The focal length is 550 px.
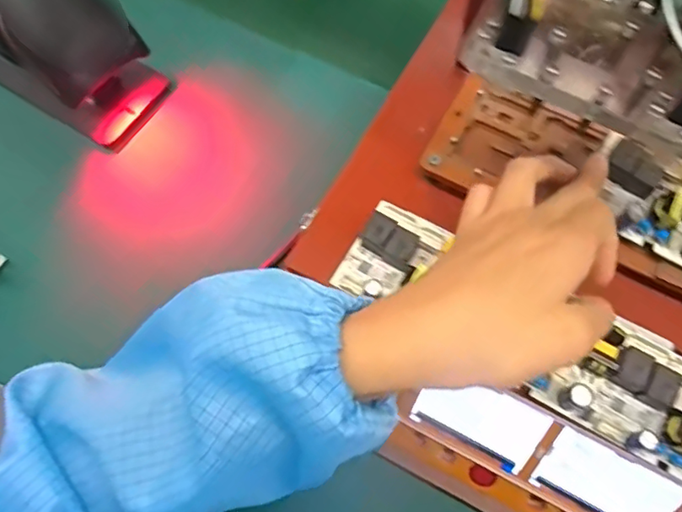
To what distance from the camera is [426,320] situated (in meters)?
0.223

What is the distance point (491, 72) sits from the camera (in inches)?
9.39

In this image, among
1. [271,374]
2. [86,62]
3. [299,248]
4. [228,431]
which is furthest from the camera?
[86,62]

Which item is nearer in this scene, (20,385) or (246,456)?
(246,456)

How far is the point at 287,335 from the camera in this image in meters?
0.219

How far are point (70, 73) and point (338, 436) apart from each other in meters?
0.343

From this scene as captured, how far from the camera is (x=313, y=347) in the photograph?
0.218 metres

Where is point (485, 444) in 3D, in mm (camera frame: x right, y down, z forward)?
(91, 117, 340)

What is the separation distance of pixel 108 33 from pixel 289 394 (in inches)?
12.59

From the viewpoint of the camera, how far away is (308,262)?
333mm

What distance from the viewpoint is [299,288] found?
0.258 meters

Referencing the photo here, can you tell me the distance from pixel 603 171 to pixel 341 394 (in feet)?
0.643

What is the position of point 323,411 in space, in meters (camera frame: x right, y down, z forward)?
(-0.006, 0.058, 0.211)

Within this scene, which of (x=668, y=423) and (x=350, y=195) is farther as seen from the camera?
(x=350, y=195)

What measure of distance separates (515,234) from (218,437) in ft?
0.501

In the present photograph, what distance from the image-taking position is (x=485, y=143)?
13.29 inches

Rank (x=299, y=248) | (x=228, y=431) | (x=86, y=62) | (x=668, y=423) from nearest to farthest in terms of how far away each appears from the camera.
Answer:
(x=228, y=431)
(x=668, y=423)
(x=299, y=248)
(x=86, y=62)

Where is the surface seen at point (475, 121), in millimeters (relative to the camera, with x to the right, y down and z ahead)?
(87, -87, 342)

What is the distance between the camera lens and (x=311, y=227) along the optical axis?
1.133ft

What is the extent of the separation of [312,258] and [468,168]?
11.0 centimetres

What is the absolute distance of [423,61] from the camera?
1.220ft

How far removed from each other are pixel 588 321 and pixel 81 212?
1.328ft

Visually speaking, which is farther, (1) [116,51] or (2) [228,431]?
(1) [116,51]
